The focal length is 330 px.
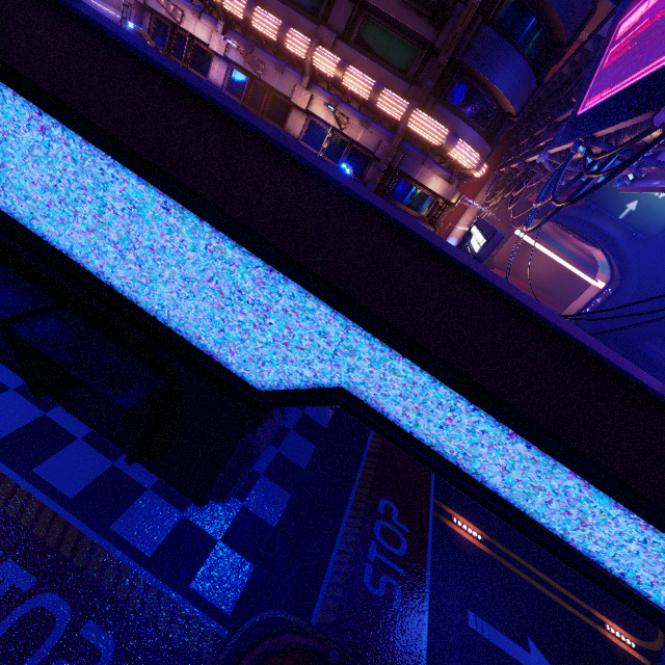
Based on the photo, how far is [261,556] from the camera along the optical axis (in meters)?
7.04

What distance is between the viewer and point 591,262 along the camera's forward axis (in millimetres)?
64562

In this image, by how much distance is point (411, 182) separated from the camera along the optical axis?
55.8 feet

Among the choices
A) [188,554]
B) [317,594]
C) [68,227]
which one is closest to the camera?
[68,227]

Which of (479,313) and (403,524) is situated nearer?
(479,313)

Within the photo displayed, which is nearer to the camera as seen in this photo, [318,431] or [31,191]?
[31,191]

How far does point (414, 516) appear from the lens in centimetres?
985

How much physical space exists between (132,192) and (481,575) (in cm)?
1217

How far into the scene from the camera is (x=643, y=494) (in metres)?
0.97

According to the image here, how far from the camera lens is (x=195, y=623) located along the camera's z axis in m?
5.74

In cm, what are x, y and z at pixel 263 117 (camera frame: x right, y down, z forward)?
(-370, -1148, 1780)

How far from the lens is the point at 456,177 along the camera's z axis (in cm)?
1794

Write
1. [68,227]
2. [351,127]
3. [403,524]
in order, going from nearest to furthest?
[68,227] → [403,524] → [351,127]

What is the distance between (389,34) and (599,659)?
23782mm

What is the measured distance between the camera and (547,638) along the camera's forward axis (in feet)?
29.4

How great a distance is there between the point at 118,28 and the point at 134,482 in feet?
26.0

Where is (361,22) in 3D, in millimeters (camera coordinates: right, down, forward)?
(1290, -14007, 15016)

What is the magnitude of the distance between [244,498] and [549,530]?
7885 mm

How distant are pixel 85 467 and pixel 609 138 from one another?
16.6m

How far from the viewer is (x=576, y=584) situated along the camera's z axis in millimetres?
11062

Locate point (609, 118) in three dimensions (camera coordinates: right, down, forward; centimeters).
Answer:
(748, -576, 898)

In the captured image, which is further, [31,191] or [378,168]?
[378,168]

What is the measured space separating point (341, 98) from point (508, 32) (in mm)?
7409
